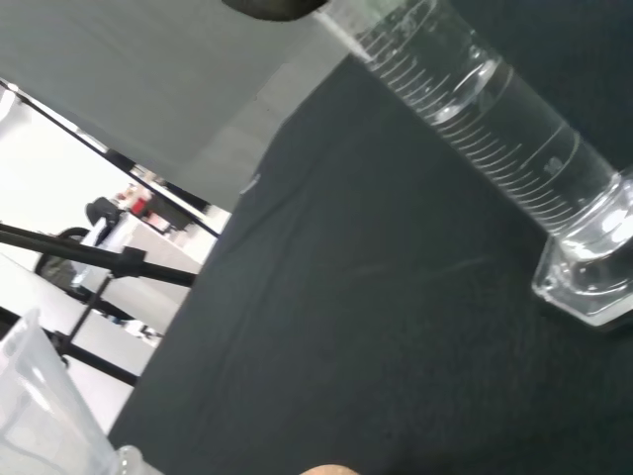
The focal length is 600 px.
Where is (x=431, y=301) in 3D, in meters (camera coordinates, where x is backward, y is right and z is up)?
(-0.271, 0.050, -0.028)

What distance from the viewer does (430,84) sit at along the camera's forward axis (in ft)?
0.54

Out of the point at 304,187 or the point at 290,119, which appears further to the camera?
the point at 290,119

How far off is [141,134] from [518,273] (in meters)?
1.97

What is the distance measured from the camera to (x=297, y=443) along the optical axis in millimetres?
290

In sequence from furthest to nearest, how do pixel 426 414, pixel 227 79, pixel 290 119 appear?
pixel 227 79, pixel 290 119, pixel 426 414

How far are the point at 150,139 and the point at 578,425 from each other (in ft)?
6.70

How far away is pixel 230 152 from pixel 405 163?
1.76 meters

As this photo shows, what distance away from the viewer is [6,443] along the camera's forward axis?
0.426 ft

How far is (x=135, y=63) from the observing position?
1.85 metres

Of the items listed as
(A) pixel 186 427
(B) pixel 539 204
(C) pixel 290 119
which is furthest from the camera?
(C) pixel 290 119

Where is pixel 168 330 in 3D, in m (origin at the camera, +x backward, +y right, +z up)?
(-0.685, -0.170, -0.104)

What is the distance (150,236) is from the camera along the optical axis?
2.73 m

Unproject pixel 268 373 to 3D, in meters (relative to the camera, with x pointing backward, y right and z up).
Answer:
(-0.371, -0.031, -0.083)

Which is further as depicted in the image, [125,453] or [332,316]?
[332,316]

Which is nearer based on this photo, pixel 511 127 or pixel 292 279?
pixel 511 127

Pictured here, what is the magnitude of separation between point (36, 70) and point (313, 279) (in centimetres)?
177.5

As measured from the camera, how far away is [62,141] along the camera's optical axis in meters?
4.99

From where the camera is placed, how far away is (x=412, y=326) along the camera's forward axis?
271 mm

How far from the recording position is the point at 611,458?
155 mm

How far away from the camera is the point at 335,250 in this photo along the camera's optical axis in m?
0.41

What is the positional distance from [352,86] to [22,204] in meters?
4.81

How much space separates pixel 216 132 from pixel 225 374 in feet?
5.56
